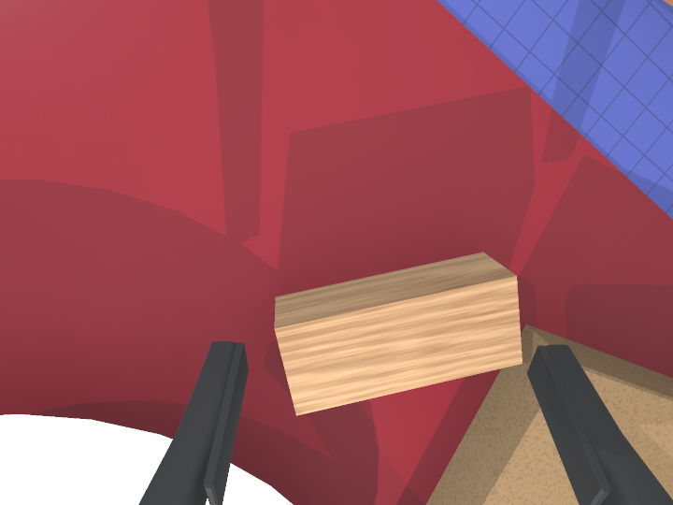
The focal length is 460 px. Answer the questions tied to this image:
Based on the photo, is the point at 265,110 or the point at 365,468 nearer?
the point at 265,110

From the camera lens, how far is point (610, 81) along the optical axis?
0.439 feet

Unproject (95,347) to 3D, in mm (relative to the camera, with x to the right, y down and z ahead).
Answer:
(-73, 29, 139)

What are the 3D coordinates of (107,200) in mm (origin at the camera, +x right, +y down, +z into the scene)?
(-63, -14, 127)

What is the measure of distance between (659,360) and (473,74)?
12.3 cm

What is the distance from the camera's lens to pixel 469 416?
0.16 meters

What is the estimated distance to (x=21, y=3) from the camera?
0.365 ft

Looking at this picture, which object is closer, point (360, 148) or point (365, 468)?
point (360, 148)

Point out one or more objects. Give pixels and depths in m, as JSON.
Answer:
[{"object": "block", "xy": [398, 331], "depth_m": 0.125}]

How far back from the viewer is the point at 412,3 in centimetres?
12.1

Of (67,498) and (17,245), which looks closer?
(17,245)

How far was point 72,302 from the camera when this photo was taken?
13.4 centimetres

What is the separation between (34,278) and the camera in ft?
0.43

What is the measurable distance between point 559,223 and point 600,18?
5.9 centimetres

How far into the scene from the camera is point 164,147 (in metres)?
0.12

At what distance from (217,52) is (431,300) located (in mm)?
86

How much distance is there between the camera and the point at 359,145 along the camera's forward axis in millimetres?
130
